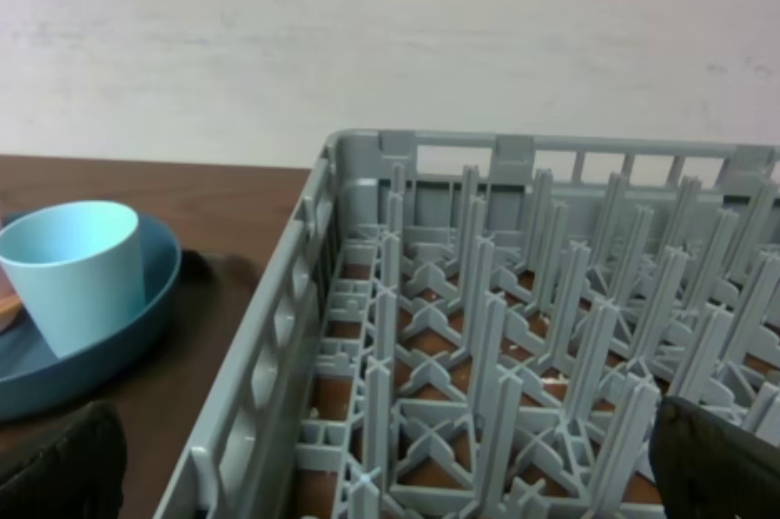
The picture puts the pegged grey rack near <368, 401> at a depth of 24.6 centimetres.
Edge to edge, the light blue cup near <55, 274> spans 6.9 centimetres.
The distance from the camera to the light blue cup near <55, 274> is 28.1 centimetres.
